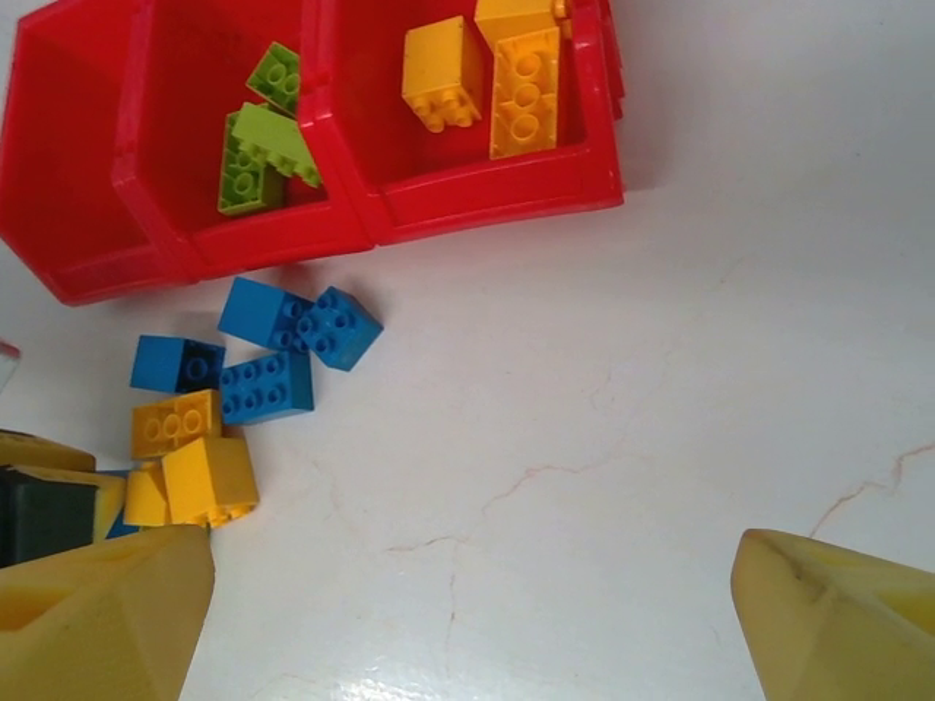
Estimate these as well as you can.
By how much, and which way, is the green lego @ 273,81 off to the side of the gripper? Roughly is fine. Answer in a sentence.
Seen from the wrist camera, the green lego @ 273,81 is offset from the fingertips by 5in left.
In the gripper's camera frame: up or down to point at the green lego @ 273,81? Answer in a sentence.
To aim directly at the green lego @ 273,81, the end effector must shift, in its own camera frame, up.
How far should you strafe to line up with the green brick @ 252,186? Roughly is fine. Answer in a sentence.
The left/right gap between the gripper fingers and the green brick @ 252,186 measures 5in left.
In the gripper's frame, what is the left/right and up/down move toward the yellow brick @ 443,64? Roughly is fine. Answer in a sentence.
To point right at the yellow brick @ 443,64, I need to shift 1in left and 3in up.
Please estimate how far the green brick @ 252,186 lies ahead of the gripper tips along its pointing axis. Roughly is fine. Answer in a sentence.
In the pointing direction, the distance still to close between the jaws and the green brick @ 252,186 is 10in.
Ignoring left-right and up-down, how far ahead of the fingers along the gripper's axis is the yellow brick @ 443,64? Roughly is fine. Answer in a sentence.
Only counting the approach direction, the yellow brick @ 443,64 is forward of the fingertip plane by 9in.
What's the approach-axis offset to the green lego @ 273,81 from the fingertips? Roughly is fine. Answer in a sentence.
For the fingertips to be even with the green lego @ 273,81, the arm must advance 12in.
